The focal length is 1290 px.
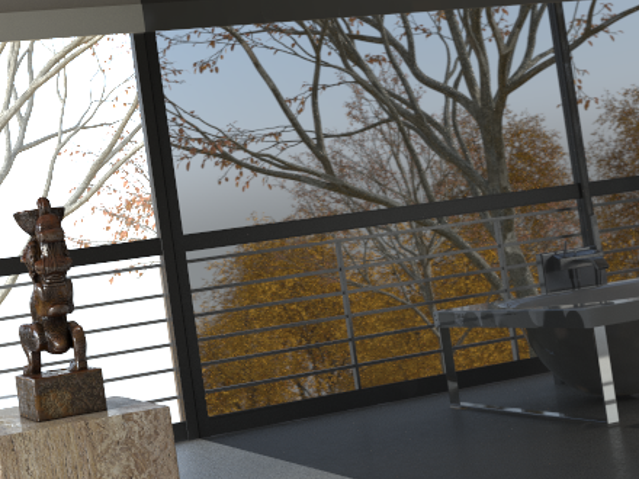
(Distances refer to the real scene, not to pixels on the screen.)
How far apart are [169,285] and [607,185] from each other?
3.71 m

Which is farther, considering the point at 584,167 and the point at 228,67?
the point at 228,67

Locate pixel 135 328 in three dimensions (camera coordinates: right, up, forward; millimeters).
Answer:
(-1232, -598, 8579)

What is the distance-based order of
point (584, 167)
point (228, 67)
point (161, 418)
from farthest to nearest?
1. point (228, 67)
2. point (584, 167)
3. point (161, 418)

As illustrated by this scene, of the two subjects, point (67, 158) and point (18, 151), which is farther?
point (18, 151)

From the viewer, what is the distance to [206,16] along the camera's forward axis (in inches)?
233

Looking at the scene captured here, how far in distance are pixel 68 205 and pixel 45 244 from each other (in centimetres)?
1835

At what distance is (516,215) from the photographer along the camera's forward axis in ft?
12.6

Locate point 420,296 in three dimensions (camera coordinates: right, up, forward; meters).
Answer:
(0.34, -0.19, 4.42)

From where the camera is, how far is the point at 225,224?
6.04m

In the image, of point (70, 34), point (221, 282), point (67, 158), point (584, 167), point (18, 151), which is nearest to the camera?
point (584, 167)

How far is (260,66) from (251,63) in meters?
0.10

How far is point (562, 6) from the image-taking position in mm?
3495

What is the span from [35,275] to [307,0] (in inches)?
116

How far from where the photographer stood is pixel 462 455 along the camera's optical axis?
14.1 feet

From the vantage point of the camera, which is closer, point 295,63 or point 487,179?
point 487,179

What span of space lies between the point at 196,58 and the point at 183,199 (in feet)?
2.62

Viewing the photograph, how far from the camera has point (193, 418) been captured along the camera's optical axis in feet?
22.3

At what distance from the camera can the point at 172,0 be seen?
250 inches

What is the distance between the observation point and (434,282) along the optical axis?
431 cm

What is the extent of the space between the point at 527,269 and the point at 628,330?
17.8 inches

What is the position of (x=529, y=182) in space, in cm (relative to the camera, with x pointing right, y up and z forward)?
(60, 17, 375)

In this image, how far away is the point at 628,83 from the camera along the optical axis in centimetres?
330
